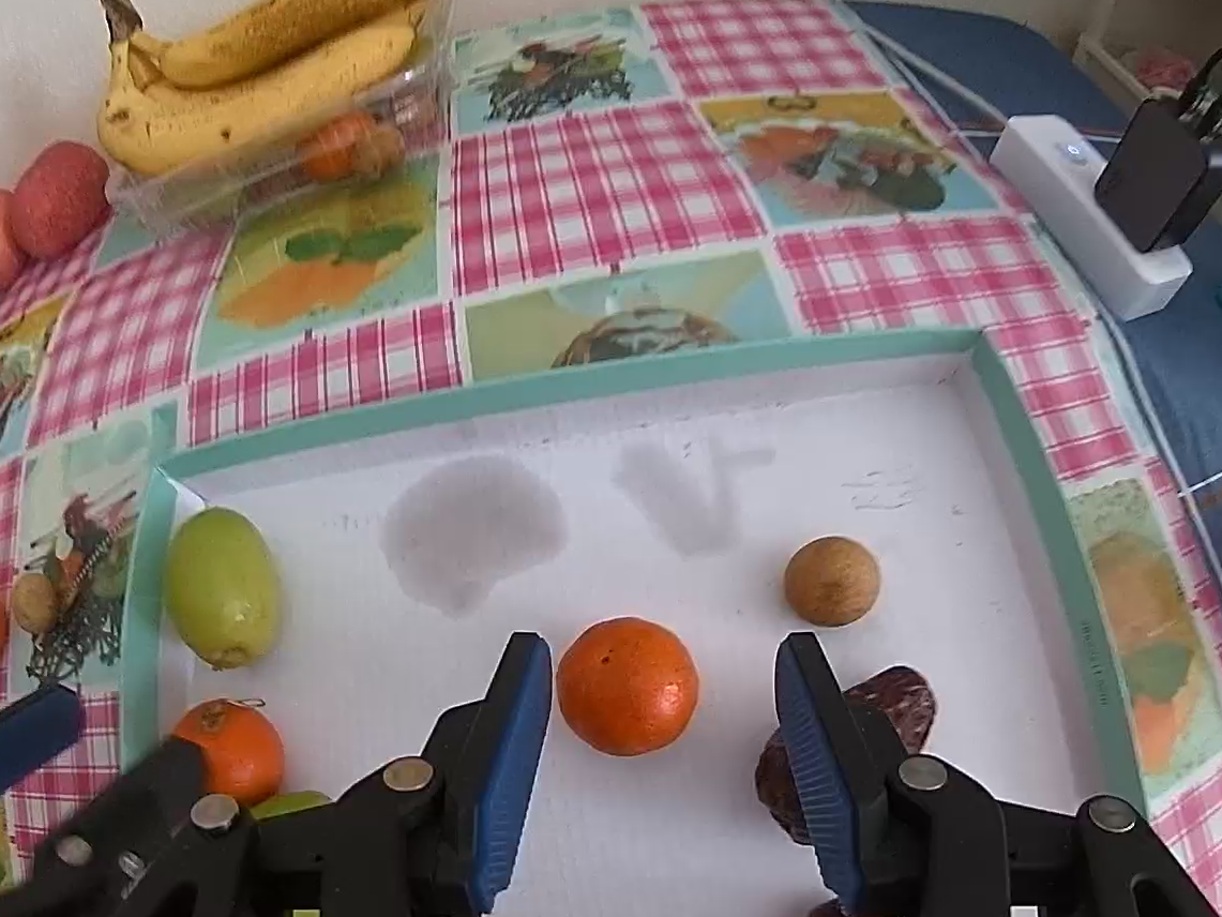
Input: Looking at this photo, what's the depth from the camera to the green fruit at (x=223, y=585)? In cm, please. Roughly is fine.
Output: 15 cm or so.
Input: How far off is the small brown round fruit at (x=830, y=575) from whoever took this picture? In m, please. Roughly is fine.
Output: About 0.17 m.
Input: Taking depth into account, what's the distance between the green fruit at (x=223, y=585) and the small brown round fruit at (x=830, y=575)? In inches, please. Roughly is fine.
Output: roughly 7 in
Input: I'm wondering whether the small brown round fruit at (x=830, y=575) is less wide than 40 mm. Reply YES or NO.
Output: YES.
